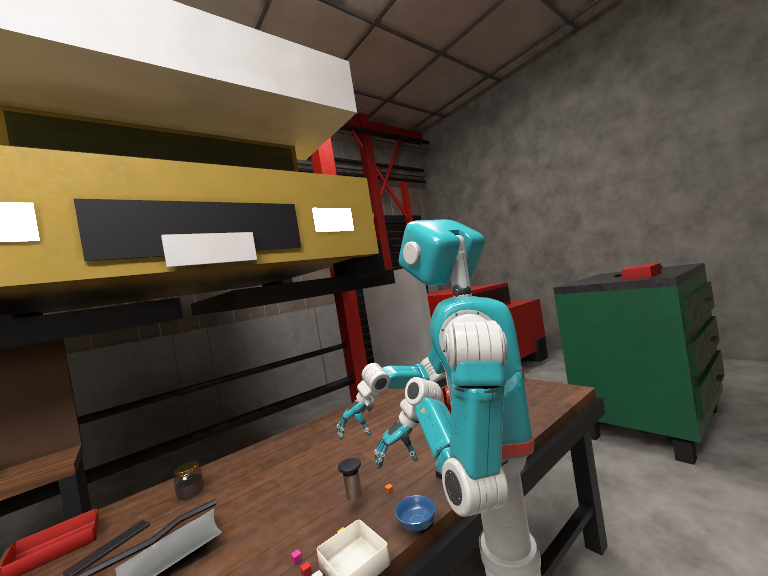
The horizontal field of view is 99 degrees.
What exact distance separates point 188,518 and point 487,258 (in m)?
6.01

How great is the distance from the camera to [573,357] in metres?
2.75

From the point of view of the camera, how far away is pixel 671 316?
7.283 ft

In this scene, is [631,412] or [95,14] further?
[631,412]

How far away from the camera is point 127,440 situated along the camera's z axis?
12.508 feet

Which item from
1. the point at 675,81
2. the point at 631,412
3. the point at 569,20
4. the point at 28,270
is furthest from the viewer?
the point at 569,20

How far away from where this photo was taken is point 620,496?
6.802 ft

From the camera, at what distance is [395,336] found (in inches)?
162.92

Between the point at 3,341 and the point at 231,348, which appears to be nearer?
the point at 3,341

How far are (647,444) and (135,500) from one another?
3.32 metres

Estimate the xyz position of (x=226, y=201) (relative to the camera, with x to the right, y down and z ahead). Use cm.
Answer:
(-89.6, -49.2, 186.7)

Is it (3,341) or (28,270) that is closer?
(28,270)

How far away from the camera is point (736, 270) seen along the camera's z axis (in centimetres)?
381.0

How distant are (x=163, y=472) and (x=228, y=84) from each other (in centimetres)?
370.5

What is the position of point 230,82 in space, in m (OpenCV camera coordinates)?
(-0.815, -1.091, 1.742)

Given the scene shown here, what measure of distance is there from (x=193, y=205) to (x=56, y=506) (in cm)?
346.3

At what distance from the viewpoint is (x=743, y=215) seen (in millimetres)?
3710

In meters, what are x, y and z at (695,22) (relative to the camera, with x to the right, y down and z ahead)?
(3.606, -3.073, 3.798)

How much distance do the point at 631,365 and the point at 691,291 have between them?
705 mm

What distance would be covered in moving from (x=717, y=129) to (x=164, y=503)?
5953 millimetres

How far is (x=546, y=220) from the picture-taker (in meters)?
5.40

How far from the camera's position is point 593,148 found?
474.9 centimetres

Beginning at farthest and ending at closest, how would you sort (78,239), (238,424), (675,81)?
1. (675,81)
2. (238,424)
3. (78,239)
